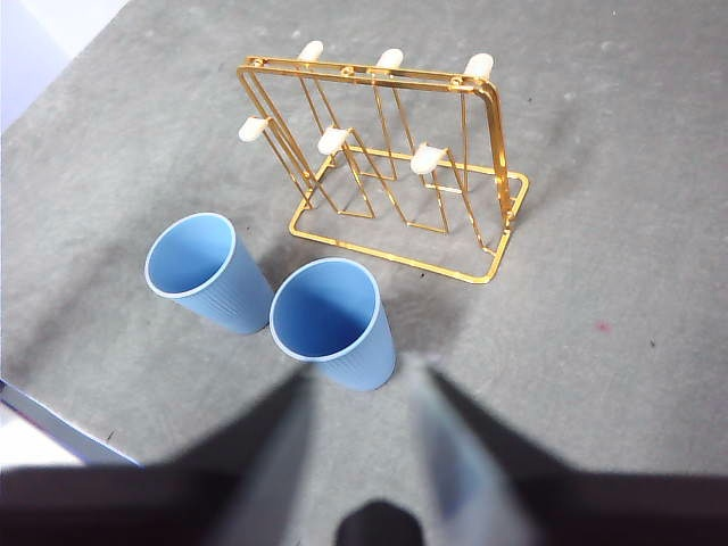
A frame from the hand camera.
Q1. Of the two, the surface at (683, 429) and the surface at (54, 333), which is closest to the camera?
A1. surface at (683, 429)

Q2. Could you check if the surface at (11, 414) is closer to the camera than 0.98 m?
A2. yep

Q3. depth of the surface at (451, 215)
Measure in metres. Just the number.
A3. 0.506

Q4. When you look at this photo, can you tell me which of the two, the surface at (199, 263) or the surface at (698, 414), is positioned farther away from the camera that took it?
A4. surface at (199, 263)

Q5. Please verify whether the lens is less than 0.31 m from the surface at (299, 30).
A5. nope

